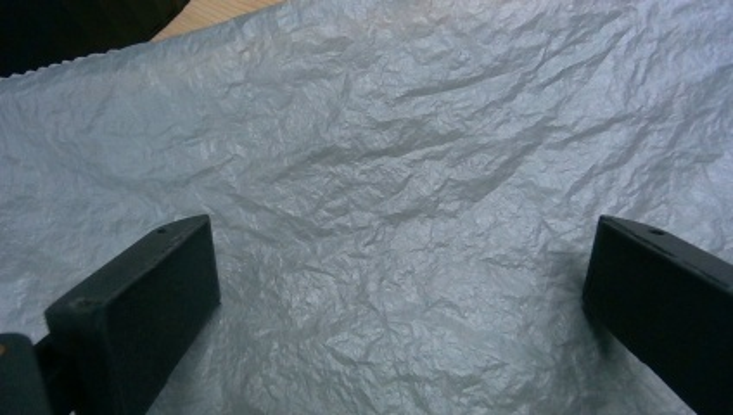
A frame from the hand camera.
the spot at pixel x=208, y=59 camera range: 6.2 in
estimated depth of the spot at pixel x=52, y=223: 5.5 in
the spot at pixel x=566, y=270 distance from lens: 5.2 in
the spot at pixel x=386, y=191 camera range: 5.6 in
